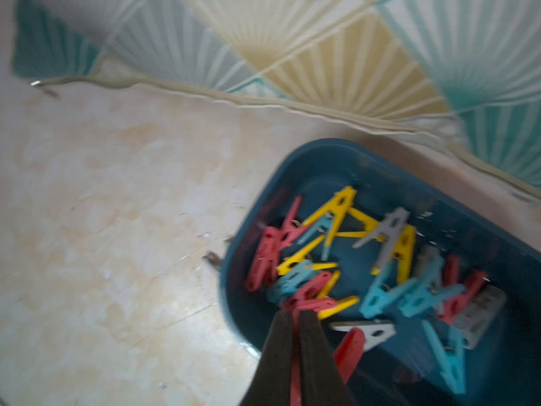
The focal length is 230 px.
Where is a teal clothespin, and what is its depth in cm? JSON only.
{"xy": [450, 358], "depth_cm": 19.9}
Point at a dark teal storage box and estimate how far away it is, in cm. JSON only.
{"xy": [535, 361], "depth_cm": 17.3}
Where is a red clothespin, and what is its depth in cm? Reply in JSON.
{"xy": [456, 303], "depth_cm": 20.4}
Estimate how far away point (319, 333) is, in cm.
7.6
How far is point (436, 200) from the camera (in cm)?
17.6
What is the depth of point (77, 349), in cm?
24.0
